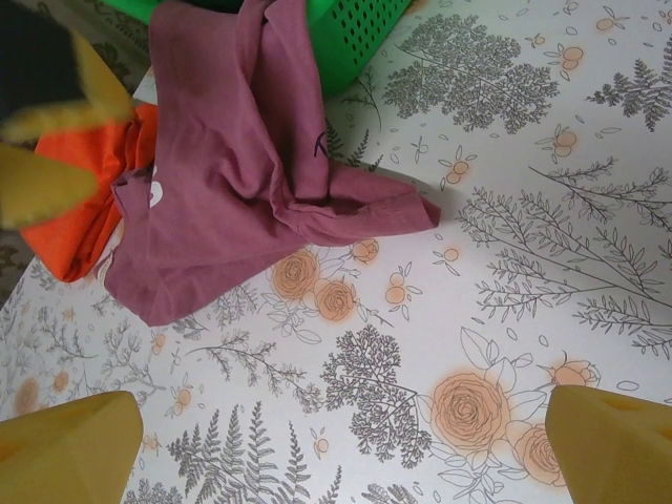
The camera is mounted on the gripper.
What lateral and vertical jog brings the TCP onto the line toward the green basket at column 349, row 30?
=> Lining the jaws up with the green basket at column 349, row 30 requires a translation of 0.8 cm to the right and 9.1 cm up.
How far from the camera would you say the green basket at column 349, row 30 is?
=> The distance from the camera to the green basket at column 349, row 30 is 28.2 cm.
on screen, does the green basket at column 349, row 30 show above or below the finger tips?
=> The green basket at column 349, row 30 appears above the finger tips in the picture.
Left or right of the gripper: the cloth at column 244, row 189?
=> Horizontally, the cloth at column 244, row 189 is offset from the gripper to the left.
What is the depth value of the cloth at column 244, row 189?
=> The z-distance from the camera to the cloth at column 244, row 189 is 27.8 cm.
